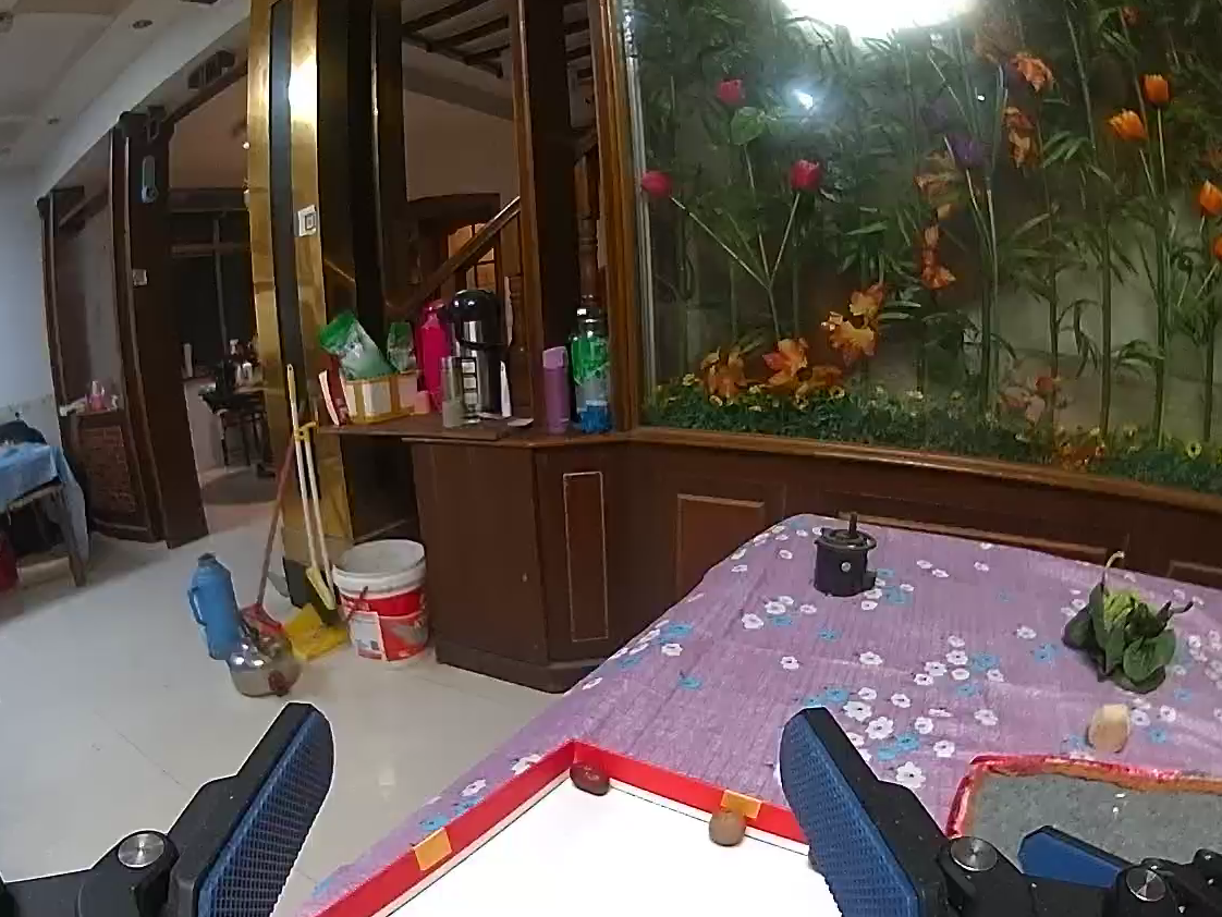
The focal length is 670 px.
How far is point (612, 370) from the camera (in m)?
1.690
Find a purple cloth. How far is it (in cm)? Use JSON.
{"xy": [948, 664], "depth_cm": 54.1}
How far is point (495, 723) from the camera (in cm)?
180.7
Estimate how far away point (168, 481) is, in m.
3.358
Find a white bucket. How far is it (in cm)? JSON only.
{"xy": [379, 576], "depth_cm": 204.2}
